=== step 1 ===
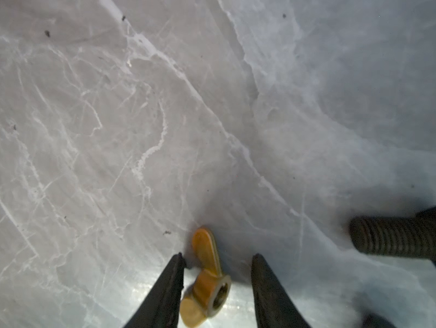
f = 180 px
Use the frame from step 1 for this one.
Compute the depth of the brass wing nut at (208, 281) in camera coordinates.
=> About 9.0 centimeters
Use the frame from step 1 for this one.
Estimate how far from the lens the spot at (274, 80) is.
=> About 9.4 centimeters
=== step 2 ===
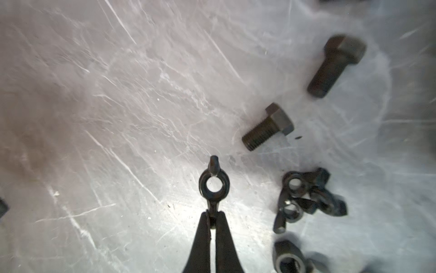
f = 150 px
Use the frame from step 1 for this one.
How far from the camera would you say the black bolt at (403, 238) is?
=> About 7.6 centimeters
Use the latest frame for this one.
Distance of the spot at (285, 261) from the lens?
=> About 13.0 centimeters
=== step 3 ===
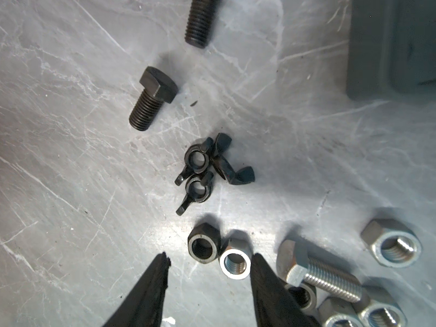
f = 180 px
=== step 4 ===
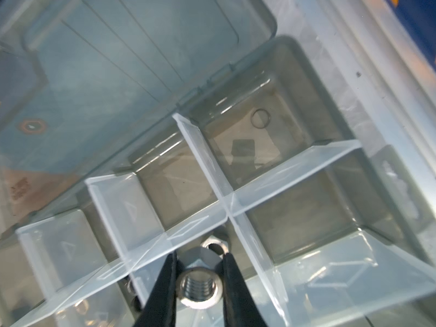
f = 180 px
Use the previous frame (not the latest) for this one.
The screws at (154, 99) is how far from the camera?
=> About 12.0 centimeters
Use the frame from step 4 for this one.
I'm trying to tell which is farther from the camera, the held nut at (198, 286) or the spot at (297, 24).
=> The spot at (297, 24)
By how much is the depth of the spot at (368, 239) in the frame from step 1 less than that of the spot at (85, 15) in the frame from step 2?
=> 10.4 centimeters
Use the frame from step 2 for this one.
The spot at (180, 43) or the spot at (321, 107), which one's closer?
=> The spot at (321, 107)
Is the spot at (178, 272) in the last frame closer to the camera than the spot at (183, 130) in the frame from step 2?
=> Yes
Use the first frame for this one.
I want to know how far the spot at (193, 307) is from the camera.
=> About 9.6 centimeters
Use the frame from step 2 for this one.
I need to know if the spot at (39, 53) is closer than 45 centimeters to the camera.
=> Yes
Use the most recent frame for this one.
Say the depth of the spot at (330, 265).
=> About 12.9 centimeters
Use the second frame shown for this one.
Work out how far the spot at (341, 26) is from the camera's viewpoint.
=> About 12.7 centimeters
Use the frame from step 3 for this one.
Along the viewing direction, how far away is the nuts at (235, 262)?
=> About 14.4 centimeters
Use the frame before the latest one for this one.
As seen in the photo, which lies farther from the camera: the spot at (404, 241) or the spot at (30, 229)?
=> The spot at (30, 229)
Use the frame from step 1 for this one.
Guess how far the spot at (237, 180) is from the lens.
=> About 9.9 centimeters
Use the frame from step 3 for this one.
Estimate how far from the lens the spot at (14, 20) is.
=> About 15.2 centimeters
